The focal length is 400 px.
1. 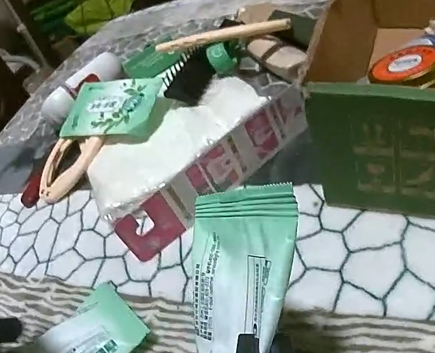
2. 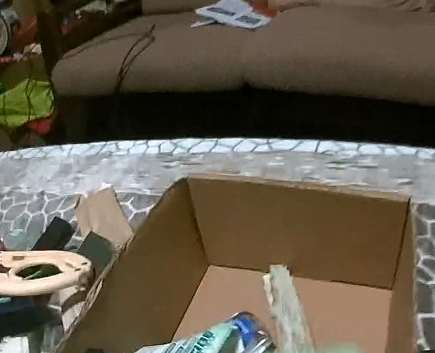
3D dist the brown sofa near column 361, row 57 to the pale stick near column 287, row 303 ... 72 cm
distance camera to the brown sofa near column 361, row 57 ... 83 cm
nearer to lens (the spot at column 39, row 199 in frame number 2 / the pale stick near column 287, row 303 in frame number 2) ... The pale stick near column 287, row 303 in frame number 2
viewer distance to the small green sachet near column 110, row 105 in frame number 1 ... 37 cm
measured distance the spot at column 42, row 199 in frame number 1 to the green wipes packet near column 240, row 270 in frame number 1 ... 30 cm
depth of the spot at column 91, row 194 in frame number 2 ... 45 cm
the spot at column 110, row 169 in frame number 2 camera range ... 50 cm
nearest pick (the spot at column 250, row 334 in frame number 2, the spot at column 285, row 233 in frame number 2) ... The spot at column 250, row 334 in frame number 2
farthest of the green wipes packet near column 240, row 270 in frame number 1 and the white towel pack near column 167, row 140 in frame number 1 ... The white towel pack
